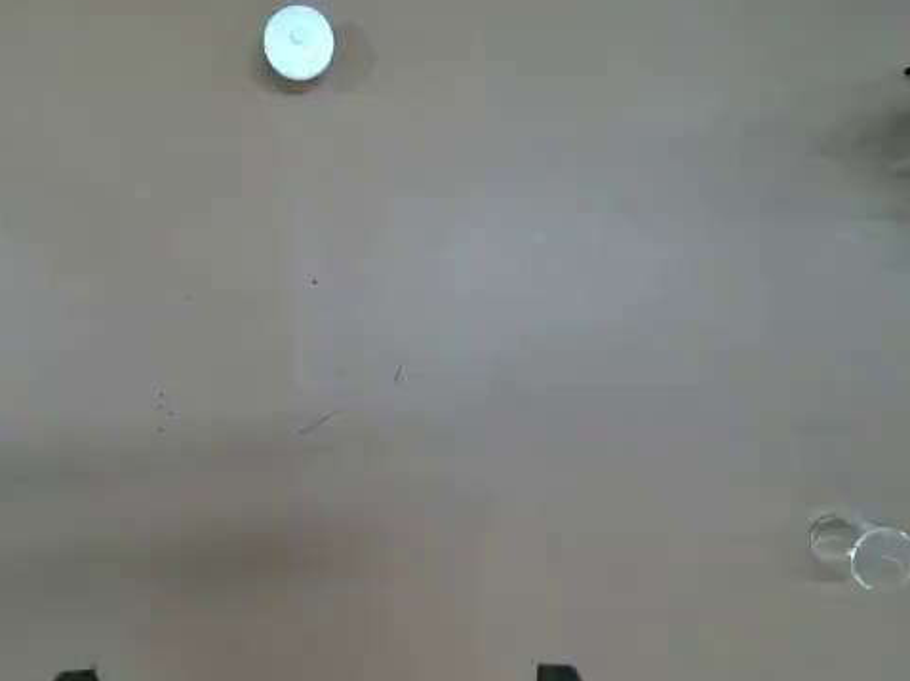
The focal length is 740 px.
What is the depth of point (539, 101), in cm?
57.8
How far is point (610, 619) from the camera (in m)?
0.616
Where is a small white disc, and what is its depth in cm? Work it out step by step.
Location: (297, 40)
Opposite edges: (272, 16), (325, 69)
Size in the image = √((325 − 272)² + (69 − 16)²) = 75 px
Actual size ≈ 5.3 cm
Depth = focal length × actual size ÷ size in the image = 740 × 5.3 ÷ 75 = 52.3 cm
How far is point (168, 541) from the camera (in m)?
0.614
